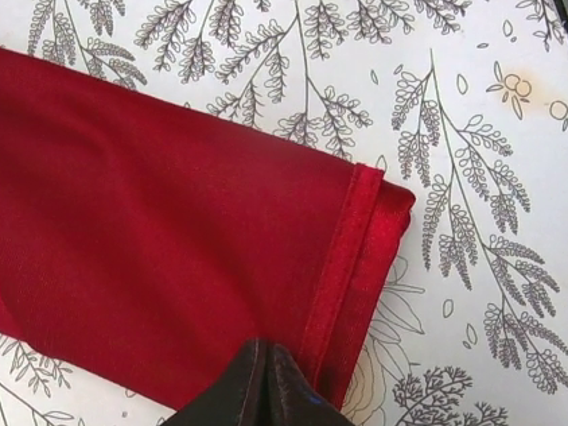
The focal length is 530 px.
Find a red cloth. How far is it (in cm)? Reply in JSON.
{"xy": [124, 231], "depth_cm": 15.2}
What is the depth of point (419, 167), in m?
0.16
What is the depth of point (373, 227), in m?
0.15
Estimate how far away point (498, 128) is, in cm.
16.2
